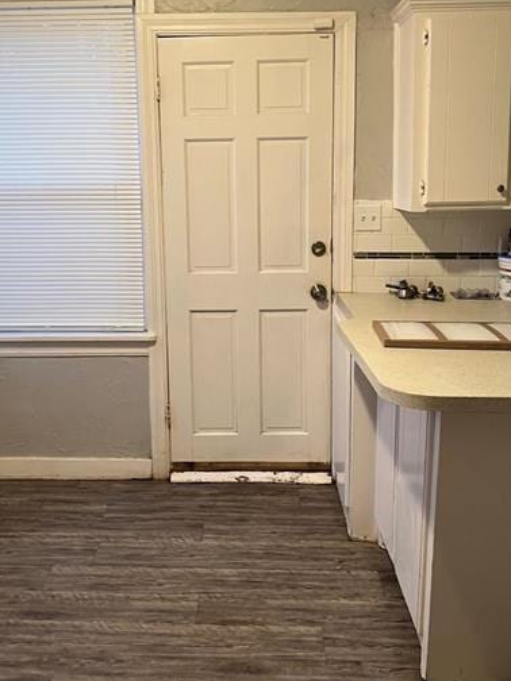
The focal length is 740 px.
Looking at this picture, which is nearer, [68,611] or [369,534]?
[68,611]

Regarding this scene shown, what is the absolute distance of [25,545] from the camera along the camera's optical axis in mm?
2906

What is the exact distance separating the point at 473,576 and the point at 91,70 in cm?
245

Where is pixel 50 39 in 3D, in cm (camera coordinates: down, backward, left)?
(-129, -307, 88)

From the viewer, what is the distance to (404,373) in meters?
2.05

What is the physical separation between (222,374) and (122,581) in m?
1.09

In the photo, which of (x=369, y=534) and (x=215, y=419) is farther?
(x=215, y=419)

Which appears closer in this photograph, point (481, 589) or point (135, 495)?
point (481, 589)

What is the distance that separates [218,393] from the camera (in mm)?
3454

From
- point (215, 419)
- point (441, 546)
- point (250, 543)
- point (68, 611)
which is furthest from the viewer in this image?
point (215, 419)

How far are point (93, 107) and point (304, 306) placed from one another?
1.28 metres

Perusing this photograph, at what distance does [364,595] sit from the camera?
2586mm

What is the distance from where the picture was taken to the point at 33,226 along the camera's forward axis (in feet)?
10.7

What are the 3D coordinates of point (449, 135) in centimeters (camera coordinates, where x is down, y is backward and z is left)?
(-79, -285, -74)

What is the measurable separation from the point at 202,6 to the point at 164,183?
0.76 metres

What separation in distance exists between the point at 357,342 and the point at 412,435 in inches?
13.8

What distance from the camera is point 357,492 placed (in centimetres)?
291

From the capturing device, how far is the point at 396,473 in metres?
2.51

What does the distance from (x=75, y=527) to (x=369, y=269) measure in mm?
1678

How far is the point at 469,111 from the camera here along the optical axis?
2.84 metres

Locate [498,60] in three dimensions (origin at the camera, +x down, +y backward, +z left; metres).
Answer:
(-1.06, -2.80, -0.91)

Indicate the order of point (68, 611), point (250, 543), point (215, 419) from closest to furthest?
1. point (68, 611)
2. point (250, 543)
3. point (215, 419)

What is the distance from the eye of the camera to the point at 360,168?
10.6 feet
